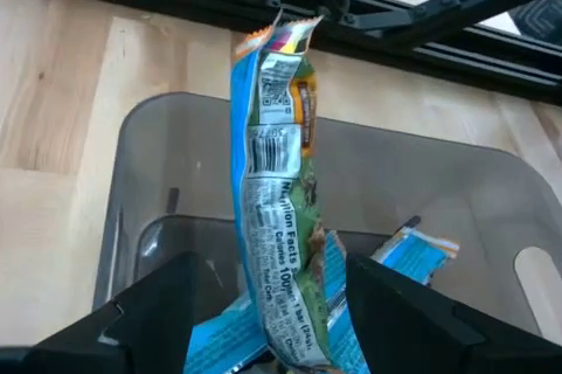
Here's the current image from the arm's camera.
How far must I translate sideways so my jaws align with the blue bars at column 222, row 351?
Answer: 1.6 cm to the left, approximately.
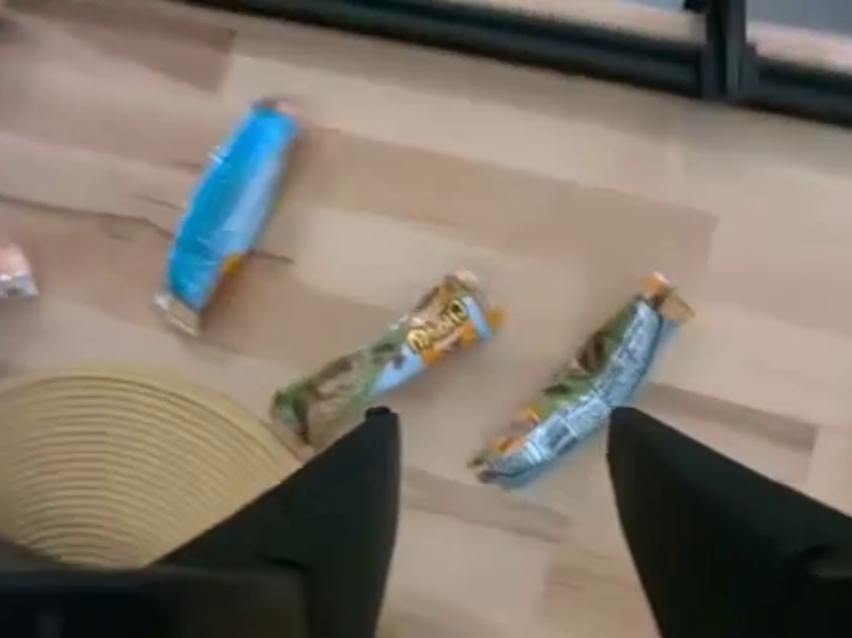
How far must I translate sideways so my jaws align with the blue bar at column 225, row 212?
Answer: 13.1 cm to the left, approximately.
